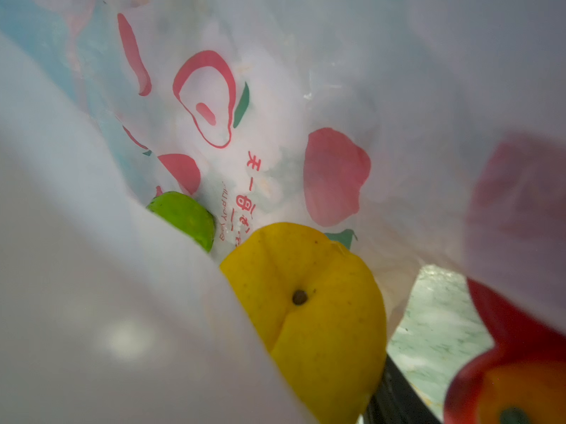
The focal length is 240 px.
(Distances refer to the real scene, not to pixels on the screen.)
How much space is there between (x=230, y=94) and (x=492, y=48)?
4.52 inches

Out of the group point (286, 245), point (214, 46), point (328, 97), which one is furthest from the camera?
point (214, 46)

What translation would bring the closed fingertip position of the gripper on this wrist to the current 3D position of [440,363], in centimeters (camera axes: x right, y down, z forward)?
(8.7, 2.9, 3.7)

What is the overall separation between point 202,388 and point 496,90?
0.136 m

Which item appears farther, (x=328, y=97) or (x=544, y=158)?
(x=328, y=97)

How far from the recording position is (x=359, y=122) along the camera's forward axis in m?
0.106

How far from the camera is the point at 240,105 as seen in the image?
5.31 inches

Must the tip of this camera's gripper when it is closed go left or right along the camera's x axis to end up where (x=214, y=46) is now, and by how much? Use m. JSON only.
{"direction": "left", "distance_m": 0.037}

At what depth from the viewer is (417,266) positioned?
122 mm

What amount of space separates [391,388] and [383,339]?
0.012m

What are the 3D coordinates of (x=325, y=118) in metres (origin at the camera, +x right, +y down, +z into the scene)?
(0.020, -0.042, 0.113)

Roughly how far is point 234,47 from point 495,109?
11.9cm

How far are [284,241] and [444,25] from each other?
8.9cm

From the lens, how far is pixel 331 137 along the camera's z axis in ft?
0.374

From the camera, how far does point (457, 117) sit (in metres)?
0.087

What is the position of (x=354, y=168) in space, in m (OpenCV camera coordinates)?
(0.034, -0.019, 0.113)

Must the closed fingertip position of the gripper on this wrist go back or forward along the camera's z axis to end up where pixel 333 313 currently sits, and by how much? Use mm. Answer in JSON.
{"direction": "back", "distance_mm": 24}

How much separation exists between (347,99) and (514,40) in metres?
0.054

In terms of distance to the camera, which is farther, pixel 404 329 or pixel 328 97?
pixel 404 329

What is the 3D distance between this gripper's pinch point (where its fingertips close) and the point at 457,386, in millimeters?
88

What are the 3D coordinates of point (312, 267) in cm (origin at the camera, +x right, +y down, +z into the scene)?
(1.1, 1.8, 8.4)

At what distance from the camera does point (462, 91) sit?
0.277 ft

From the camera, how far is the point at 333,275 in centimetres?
8.1

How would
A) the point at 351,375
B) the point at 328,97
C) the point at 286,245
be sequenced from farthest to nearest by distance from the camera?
the point at 328,97 → the point at 286,245 → the point at 351,375

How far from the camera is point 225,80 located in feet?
0.441

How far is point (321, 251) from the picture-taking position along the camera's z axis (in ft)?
0.286

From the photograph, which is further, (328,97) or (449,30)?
(328,97)
